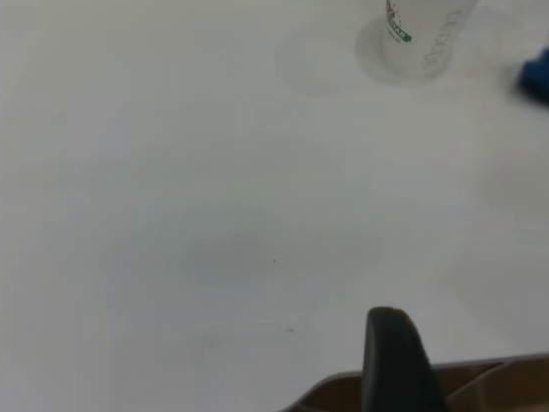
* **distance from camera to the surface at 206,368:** 46.8 centimetres
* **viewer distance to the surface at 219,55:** 60.7 centimetres
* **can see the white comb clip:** no
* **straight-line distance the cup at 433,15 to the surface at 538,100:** 15.2 centimetres
